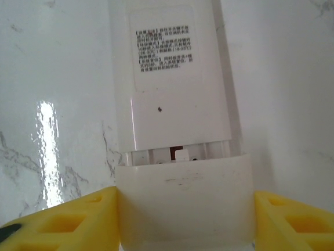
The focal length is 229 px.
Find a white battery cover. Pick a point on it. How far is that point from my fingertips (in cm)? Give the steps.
Where the fingertips would meet: pixel (186, 201), depth ≈ 9.3 cm
White battery cover: pixel (186, 201), depth ≈ 8.3 cm
Forward = object depth - fingertip depth = 8.3 - 9.3 = -1.0 cm
Right of the fingertips ≈ 0.0 cm
Down from the fingertips ≈ -0.4 cm
Distance = sqrt(forward^2 + right^2 + down^2) = sqrt((-1.0)^2 + 0.0^2 + (-0.4)^2) = 1.1 cm
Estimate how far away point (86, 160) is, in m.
0.117
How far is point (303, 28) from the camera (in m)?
0.132
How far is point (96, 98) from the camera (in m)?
0.122
